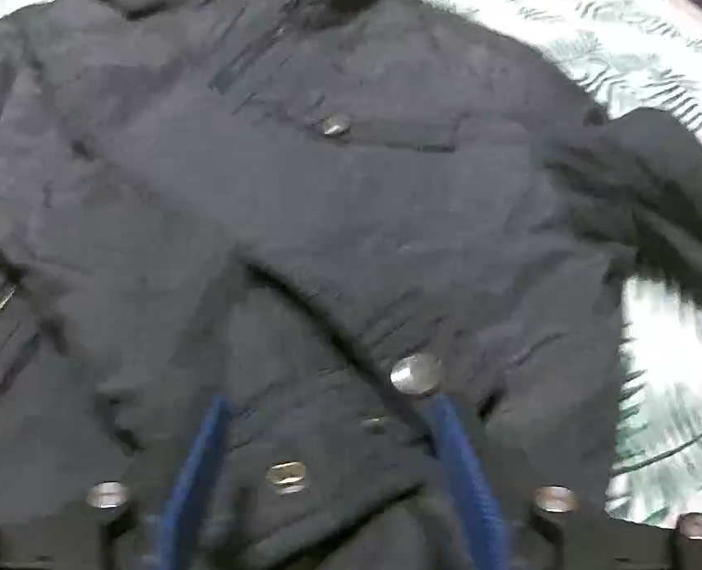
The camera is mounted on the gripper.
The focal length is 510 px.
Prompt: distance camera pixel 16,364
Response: 16.4 centimetres

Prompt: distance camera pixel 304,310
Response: 19.0 centimetres

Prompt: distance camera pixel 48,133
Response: 25.1 centimetres

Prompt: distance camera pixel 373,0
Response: 40.3 centimetres

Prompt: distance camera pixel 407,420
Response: 17.4 centimetres

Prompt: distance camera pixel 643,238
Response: 24.8 centimetres

